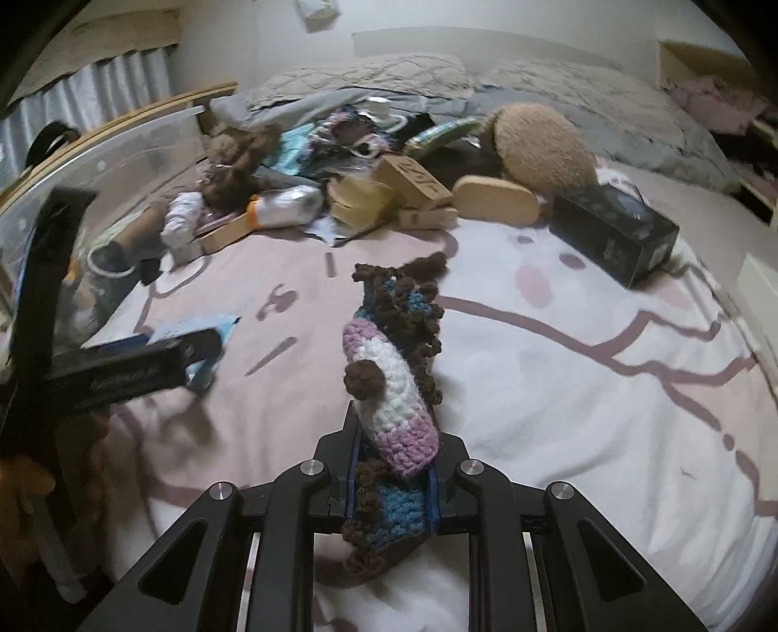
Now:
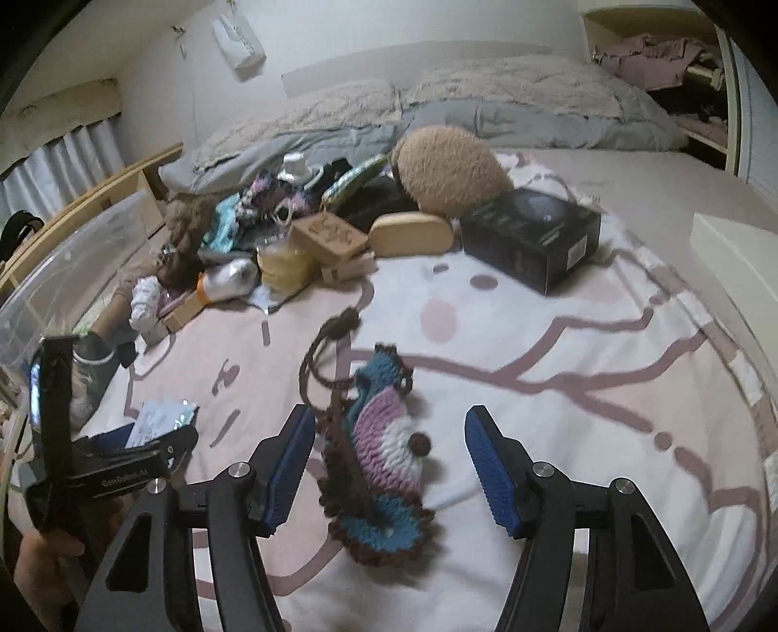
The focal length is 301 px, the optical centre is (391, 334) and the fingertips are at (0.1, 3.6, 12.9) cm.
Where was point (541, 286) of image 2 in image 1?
[626, 279]
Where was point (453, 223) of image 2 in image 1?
[539, 201]
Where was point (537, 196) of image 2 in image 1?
[623, 196]
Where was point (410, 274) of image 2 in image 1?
[496, 237]
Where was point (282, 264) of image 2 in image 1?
[359, 197]
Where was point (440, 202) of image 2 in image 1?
[534, 176]
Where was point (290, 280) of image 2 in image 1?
[364, 215]
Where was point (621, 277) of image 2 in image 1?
[691, 290]
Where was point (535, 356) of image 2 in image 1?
[626, 341]
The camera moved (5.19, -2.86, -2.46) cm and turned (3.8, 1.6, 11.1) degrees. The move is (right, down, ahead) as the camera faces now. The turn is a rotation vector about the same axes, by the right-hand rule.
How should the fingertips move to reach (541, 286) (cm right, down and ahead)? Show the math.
Match in image 1: (626, 279)
Lens distortion: too large to triangulate
Depth by eye ≈ 21.1 cm
Right of the camera ≈ 11.7 cm
Down from the camera ≈ -3.7 cm
From the fingertips = (right, down, depth) − fingertips = (11.7, -3.7, 21.1) − (0.1, 3.6, 12.9) = (11.6, -7.3, 8.2) cm
Between the fingers? no
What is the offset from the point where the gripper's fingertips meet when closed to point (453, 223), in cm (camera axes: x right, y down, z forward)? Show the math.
Match in image 1: (539, 201)
Lens distortion: too large to triangulate
Depth by eye ≈ 28.7 cm
Right of the camera ≈ 6.3 cm
Down from the camera ≈ -11.2 cm
From the fingertips = (right, down, depth) − fingertips = (6.3, -11.2, 28.7) − (0.1, 3.6, 12.9) = (6.2, -14.8, 15.8) cm
Between the fingers? no
